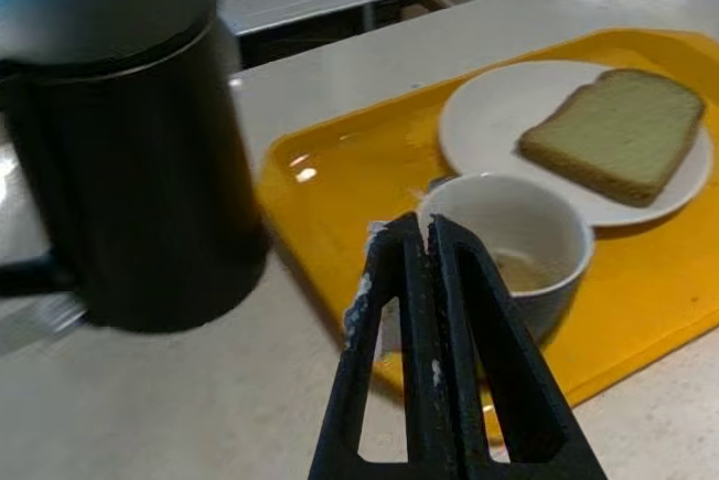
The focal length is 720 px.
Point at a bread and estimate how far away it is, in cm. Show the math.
Location: (614, 139)
Opposite edges: (563, 103), (683, 158)
Apparent size = √((683 - 563)² + (158 - 103)²) = 132 px
True size ≈ 10.5 cm
Depth = focal length × true size / apparent size = 720 × 10.5 / 132 = 57.3 cm
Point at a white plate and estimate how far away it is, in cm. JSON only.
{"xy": [512, 97], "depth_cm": 61.0}
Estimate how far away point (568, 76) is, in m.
0.633
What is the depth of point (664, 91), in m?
0.589
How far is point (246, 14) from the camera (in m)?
1.907
